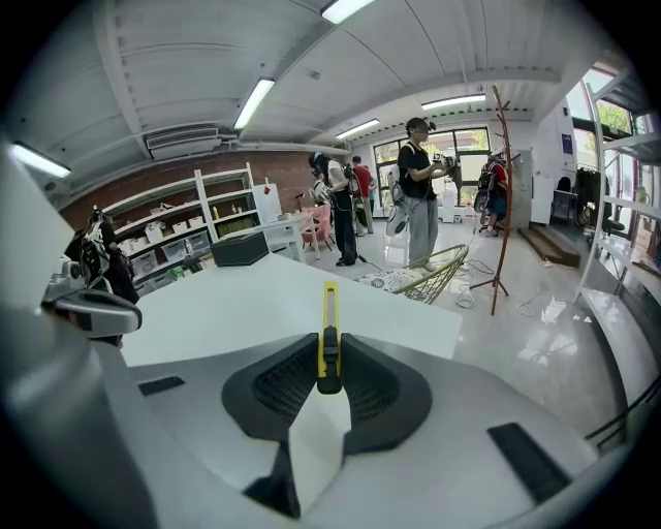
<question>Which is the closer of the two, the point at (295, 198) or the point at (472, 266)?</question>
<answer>The point at (472, 266).</answer>
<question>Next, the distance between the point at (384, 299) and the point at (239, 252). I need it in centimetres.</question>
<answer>Just about 49.6 centimeters.</answer>
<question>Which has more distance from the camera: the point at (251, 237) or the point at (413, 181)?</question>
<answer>The point at (413, 181) is farther.</answer>
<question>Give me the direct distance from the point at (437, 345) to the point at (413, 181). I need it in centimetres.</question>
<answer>The distance is about 155.4 centimeters.</answer>
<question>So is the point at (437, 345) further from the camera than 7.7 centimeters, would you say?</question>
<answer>yes</answer>
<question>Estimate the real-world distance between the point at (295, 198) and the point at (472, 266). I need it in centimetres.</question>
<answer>Best guess: 425.8 centimeters.</answer>
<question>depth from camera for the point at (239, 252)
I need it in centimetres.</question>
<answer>It's 50.2 centimeters away.</answer>
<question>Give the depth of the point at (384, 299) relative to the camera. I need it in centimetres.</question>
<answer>Its depth is about 24.3 centimeters.</answer>
